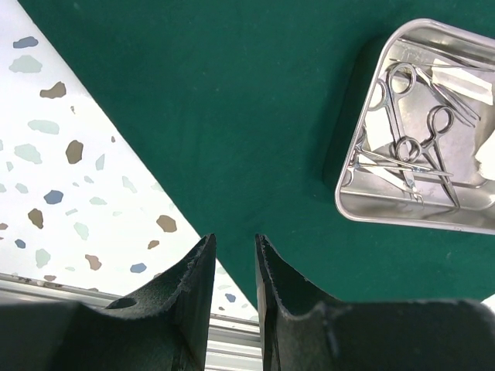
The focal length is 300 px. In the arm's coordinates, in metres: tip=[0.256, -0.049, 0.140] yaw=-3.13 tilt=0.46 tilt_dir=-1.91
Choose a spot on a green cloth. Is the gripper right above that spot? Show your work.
Green cloth: at (224, 90)
Where the gripper would land: (216, 158)
Offset right in the picture ≈ 0.009 m
Offset up in the picture ≈ 0.057 m
Picture right, in the arm's axes = (cos(yaw), sin(yaw)) = (cos(-3.13), sin(-3.13)) = (-1.000, -0.012)
Picture up, in the arm's axes = (-sin(yaw), cos(yaw)) = (0.012, -1.000)
Move = offset right × picture right + offset up × picture up = 0.009 × (-1.000, -0.012) + 0.057 × (0.012, -1.000) = (-0.008, -0.057) m
Goal = tip + move = (0.256, -0.049) + (-0.008, -0.057) = (0.248, -0.106) m
Distance to move = √((-0.008)² + (-0.057)²) = 0.058 m
Lined up (within 0.02 m)? 0.058 ≥ 0.02, so no
